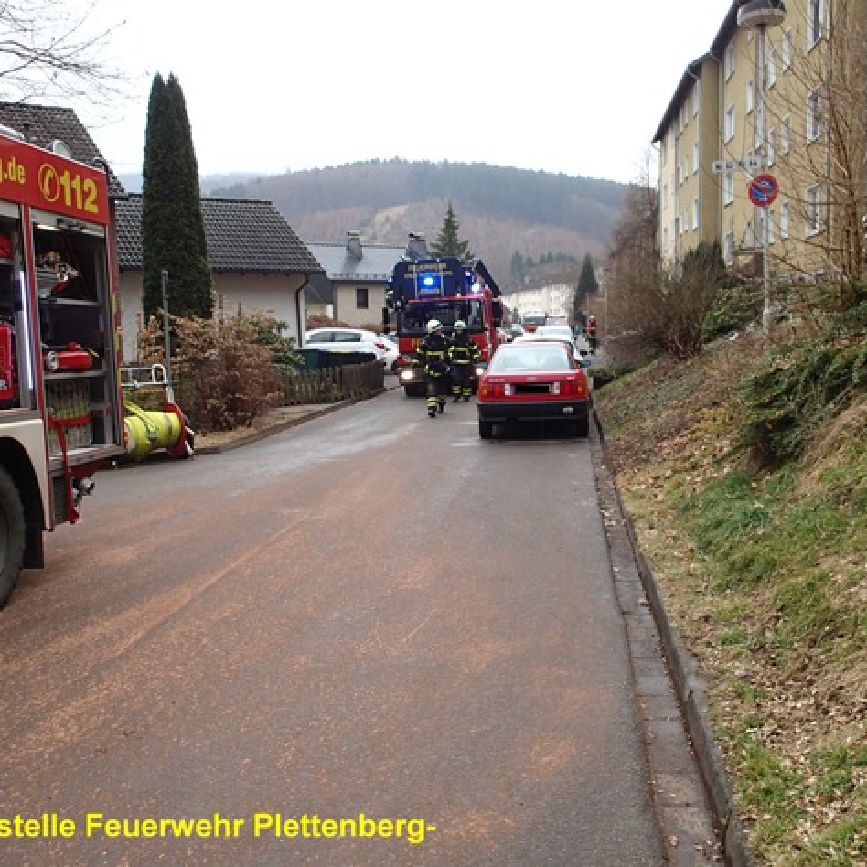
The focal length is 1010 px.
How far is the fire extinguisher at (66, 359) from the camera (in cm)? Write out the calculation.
Edges: (44, 358), (94, 356)
Actual span: about 38.4 cm
Apparent span = sqrt((94 - 44)^2 + (358 - 356)^2) = 50 px
Distance = focal length * actual span / apparent span = 1010 * 38.4 / 50 = 775.7 cm
